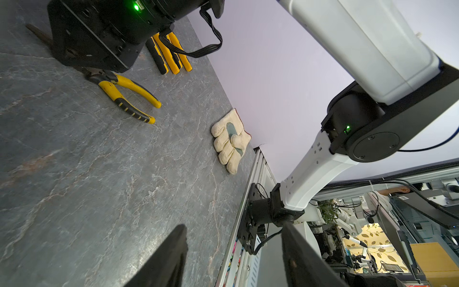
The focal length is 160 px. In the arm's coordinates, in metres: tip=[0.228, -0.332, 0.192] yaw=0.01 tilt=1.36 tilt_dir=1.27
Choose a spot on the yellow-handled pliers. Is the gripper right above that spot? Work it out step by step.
Yellow-handled pliers: pixel (110, 91)
Where the gripper would land: (97, 259)
Offset right in the picture ≈ -0.079 m (measured in the arm's xy plane; from this camera angle, the point appears right of the landing spot)
Offset up in the picture ≈ 0.180 m
Picture right, in the arm's axes = (cos(yaw), sin(yaw)) = (cos(0.01), sin(0.01)) = (1.000, 0.010)
Picture up, in the arm's axes = (-sin(yaw), cos(yaw)) = (-0.010, 1.000)
Move = offset right · picture right + offset up · picture up = -0.079 · (1.000, 0.010) + 0.180 · (-0.010, 1.000) = (-0.081, 0.179) m
Goal = tip + move = (0.228, -0.332) + (-0.081, 0.179) = (0.147, -0.153) m
Distance to move = √((-0.081)² + 0.179²) = 0.196 m
Lined up (within 0.02 m)? 0.196 ≥ 0.02, so no
